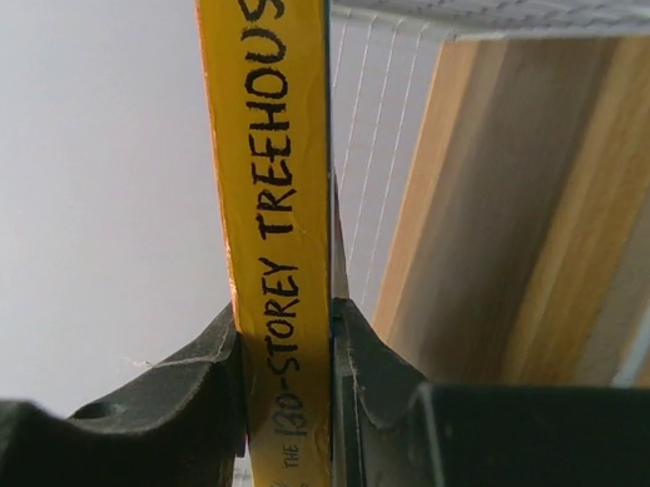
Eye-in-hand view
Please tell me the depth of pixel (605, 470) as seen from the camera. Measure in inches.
1.2 in
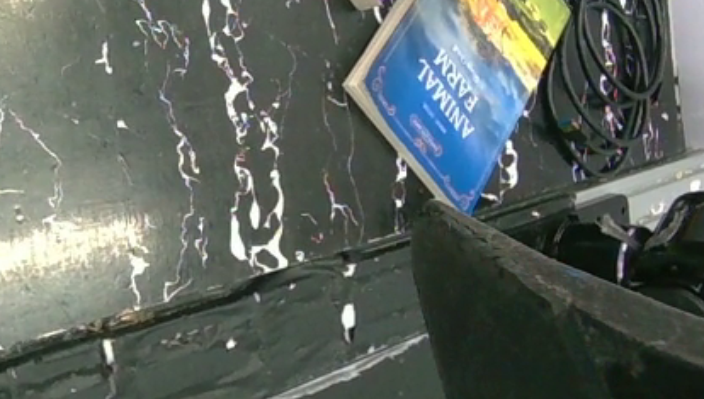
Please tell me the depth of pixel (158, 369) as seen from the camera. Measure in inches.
15.3 in
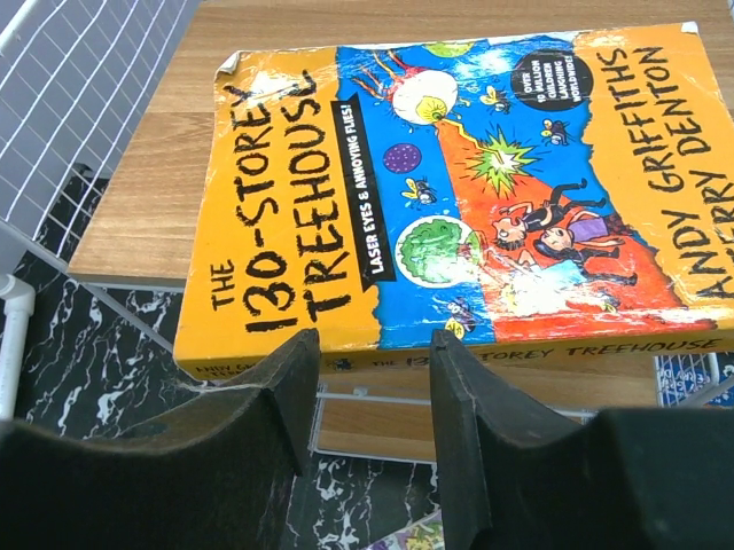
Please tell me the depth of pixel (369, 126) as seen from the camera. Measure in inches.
7.7 in
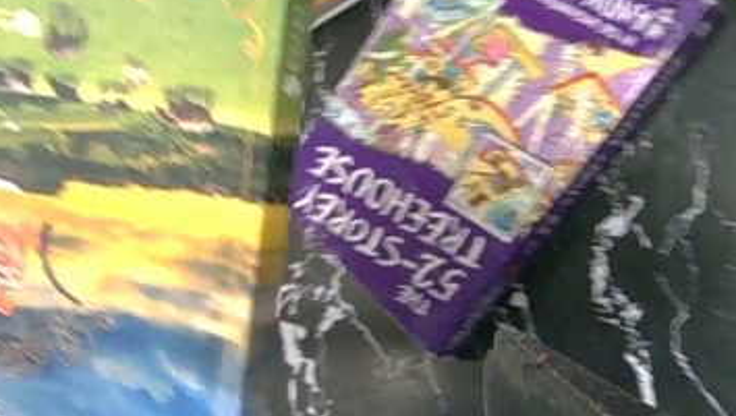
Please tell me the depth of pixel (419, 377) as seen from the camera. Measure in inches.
18.0 in
